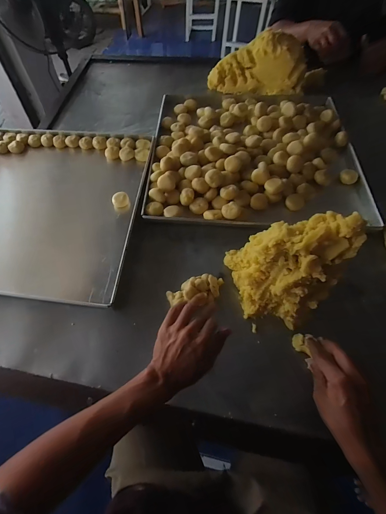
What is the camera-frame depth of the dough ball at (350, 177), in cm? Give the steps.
Edges: (339, 177), (359, 177)
True span parallel to the image plane ~ 5.1 cm
Apparent span = 359 - 339 = 20 px
Focal length ~ 260 px
Depth = focal length * true span / apparent span = 260 * 5.1 / 20 = 66.3 cm
